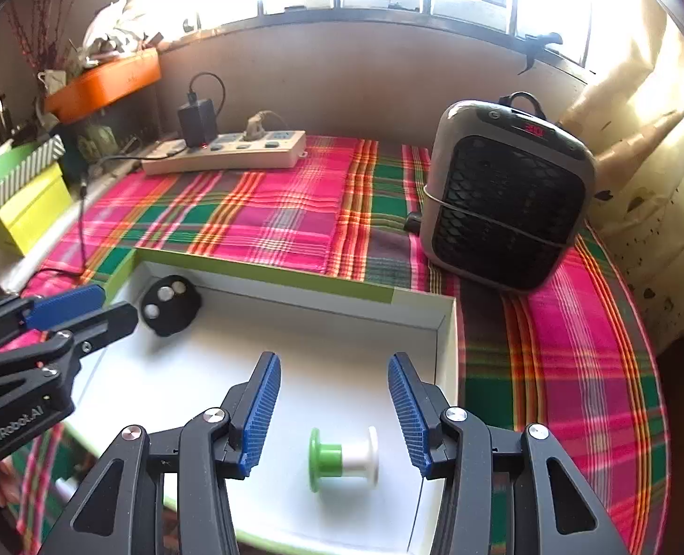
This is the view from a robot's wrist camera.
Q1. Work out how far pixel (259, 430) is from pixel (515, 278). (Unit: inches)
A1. 7.5

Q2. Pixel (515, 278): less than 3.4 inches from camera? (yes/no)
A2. no

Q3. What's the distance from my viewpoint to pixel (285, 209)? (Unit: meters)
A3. 0.271

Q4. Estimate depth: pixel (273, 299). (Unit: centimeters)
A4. 19.1

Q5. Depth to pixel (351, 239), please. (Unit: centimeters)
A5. 24.3

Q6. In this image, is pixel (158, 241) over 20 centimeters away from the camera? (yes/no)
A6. yes

